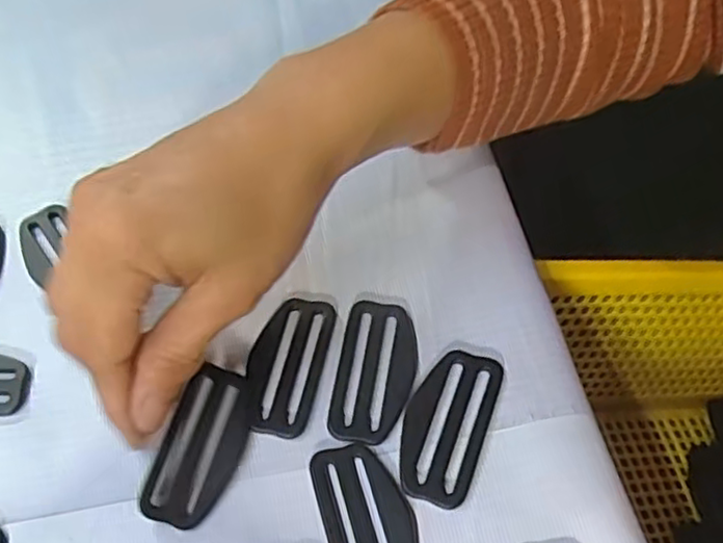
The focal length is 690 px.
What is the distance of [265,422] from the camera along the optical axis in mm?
247

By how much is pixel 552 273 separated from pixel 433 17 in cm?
14.0

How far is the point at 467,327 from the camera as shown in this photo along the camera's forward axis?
0.274 m

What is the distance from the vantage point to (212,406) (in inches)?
9.73

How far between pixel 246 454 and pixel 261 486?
13 mm

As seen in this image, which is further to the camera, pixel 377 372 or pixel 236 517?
pixel 377 372

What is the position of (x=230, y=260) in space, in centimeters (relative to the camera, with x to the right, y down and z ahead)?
(-4.0, -0.3, 20.8)

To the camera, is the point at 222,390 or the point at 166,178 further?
the point at 222,390

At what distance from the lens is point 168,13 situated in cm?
39.6

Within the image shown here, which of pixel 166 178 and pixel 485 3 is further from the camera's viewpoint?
pixel 485 3

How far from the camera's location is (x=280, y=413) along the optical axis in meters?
0.251

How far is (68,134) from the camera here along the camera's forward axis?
34.0cm

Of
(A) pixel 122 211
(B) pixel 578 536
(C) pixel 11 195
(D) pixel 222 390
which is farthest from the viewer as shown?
(C) pixel 11 195

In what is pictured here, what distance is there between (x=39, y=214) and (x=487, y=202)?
200 mm

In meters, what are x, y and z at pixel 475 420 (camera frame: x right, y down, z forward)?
(0.040, 0.055, 0.250)

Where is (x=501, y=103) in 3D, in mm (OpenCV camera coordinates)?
(51, -61, 277)

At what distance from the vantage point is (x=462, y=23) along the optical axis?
0.251 m

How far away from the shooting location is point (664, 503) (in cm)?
39.8

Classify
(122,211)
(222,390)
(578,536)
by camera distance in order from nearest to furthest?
(122,211), (578,536), (222,390)

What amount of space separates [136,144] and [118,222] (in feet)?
0.529

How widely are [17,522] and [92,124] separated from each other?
201 millimetres

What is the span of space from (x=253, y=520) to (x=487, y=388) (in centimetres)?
9.8

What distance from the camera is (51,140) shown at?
33.8cm
